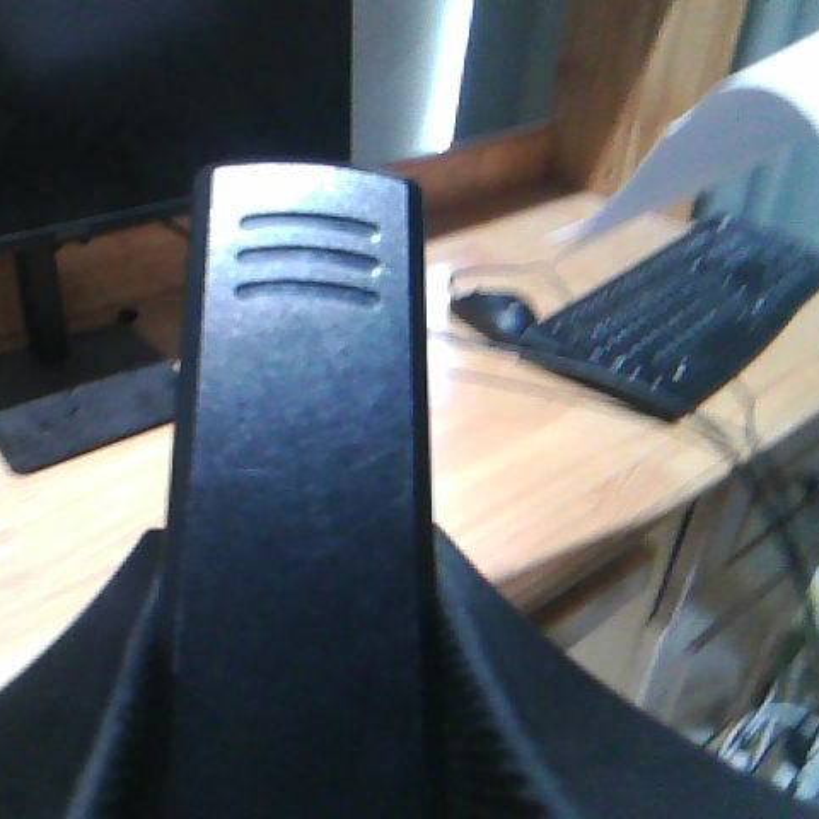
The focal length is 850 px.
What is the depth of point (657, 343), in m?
0.74
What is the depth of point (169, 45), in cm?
61.7
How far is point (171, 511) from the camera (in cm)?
9.6
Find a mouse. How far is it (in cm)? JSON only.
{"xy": [500, 316], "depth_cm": 79.0}
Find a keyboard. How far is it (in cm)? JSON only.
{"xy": [662, 333], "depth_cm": 75.9}
